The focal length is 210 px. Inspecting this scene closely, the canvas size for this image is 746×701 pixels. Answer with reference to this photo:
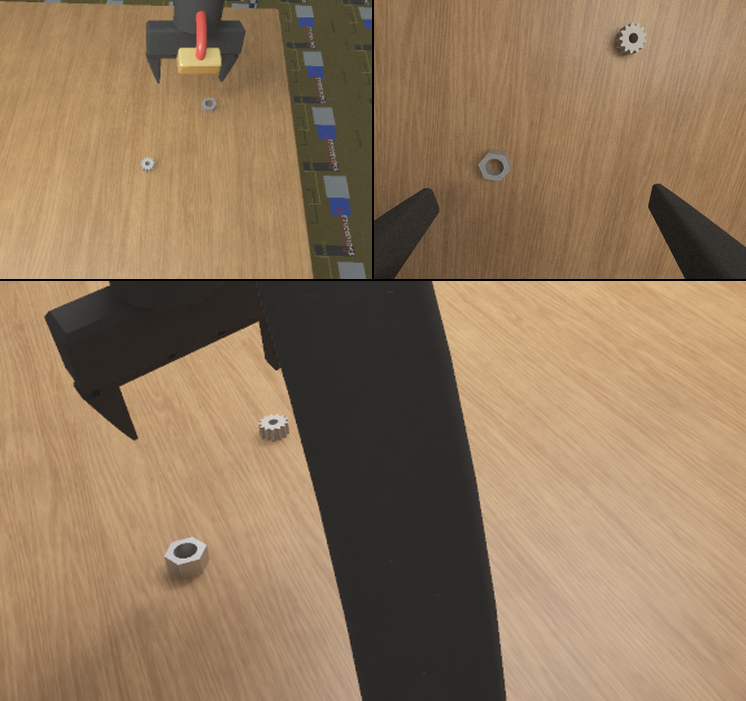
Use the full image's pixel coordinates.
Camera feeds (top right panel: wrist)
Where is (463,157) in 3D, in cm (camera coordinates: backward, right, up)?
(-20.2, -9.3, -1.8)

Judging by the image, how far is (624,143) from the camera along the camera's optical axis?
0.22 meters

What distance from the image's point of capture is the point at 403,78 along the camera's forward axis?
0.18 m

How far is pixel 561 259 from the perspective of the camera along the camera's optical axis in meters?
0.24

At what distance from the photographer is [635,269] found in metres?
0.26

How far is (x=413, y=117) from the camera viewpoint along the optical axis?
0.618 feet

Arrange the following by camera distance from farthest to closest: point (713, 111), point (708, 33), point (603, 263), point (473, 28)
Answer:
point (603, 263)
point (713, 111)
point (708, 33)
point (473, 28)

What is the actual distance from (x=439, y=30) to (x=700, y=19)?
237 mm

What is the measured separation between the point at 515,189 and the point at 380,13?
188mm

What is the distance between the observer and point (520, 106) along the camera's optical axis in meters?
0.20

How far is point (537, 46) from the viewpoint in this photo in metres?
0.19

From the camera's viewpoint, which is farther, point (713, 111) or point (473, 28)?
point (713, 111)

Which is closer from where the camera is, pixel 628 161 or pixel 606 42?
pixel 606 42

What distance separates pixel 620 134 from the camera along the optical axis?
216 millimetres

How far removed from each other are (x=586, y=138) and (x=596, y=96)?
43mm

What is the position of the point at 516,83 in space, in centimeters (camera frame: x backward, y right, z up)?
(-19.2, -4.0, 5.2)

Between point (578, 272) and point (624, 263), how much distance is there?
0.06 m
